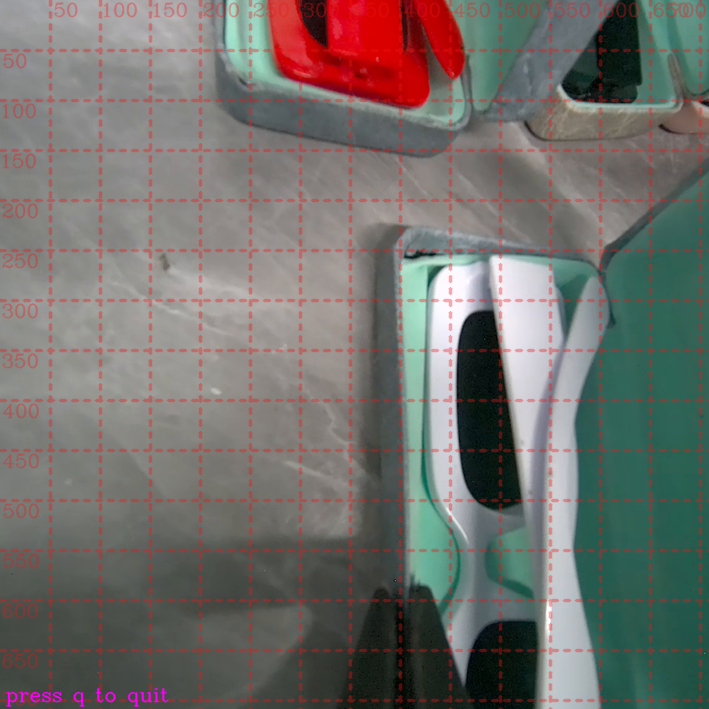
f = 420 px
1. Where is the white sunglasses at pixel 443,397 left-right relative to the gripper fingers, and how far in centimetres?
right 0.7
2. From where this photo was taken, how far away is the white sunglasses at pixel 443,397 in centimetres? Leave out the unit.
10.0
